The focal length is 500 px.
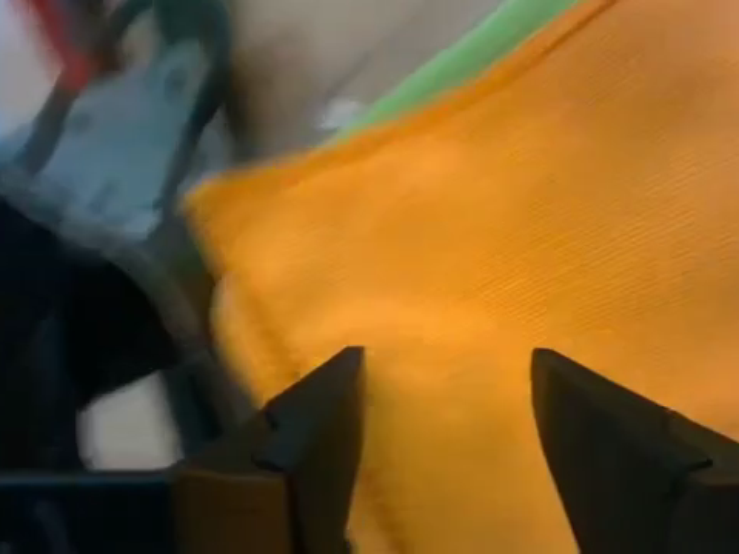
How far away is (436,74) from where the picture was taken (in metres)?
0.158

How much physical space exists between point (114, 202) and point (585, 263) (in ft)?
0.615

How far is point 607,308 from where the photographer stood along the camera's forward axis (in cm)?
14.6

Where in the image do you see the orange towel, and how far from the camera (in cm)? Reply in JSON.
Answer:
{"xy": [599, 200], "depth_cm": 14.3}

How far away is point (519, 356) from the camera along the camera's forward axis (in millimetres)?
156

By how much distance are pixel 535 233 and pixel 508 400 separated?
54 mm

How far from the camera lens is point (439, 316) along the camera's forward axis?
16.3 cm

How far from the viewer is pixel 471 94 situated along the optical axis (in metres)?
0.152

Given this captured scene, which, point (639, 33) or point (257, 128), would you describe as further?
point (257, 128)

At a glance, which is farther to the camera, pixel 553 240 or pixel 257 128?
pixel 257 128

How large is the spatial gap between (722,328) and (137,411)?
25.0cm

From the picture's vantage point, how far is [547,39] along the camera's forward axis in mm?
140

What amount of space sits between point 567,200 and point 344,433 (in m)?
0.102

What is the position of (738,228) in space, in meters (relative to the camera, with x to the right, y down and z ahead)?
(0.102, -0.013, 0.130)

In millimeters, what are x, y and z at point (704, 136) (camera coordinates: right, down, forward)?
(92, -39, 130)

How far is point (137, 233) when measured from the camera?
17.7 centimetres

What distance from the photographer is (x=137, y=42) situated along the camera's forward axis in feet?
0.655
